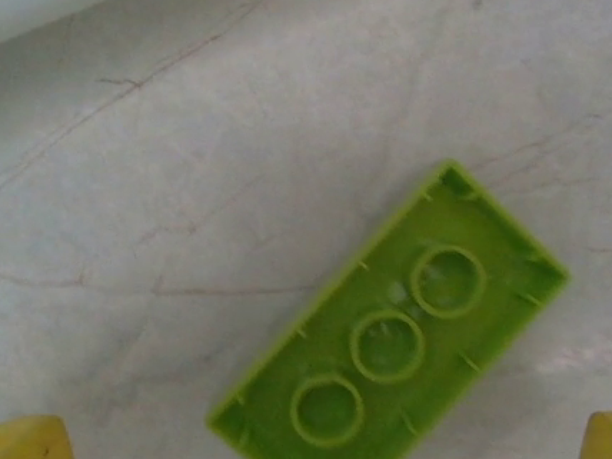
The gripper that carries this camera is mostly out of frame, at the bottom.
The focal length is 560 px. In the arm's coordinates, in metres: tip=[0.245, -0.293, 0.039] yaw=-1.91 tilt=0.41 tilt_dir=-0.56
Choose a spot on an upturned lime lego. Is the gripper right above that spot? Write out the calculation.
Upturned lime lego: pixel (393, 342)
Going straight down, the gripper lands at: (320, 422)
Offset right in the picture ≈ 0.013 m
Offset up in the picture ≈ 0.014 m
Picture right, in the arm's axes = (cos(yaw), sin(yaw)) = (cos(-1.91), sin(-1.91)) = (-0.333, -0.943)
Picture up, in the arm's axes = (-sin(yaw), cos(yaw)) = (0.943, -0.333)
Move = offset right × picture right + offset up × picture up = 0.013 × (-0.333, -0.943) + 0.014 × (0.943, -0.333) = (0.009, -0.017) m
Target = tip + move = (0.245, -0.293) + (0.009, -0.017) = (0.254, -0.310) m
Length of the move = √(0.009² + (-0.017)²) = 0.019 m
Lined up (within 0.02 m)? 0.019 < 0.02, so yes
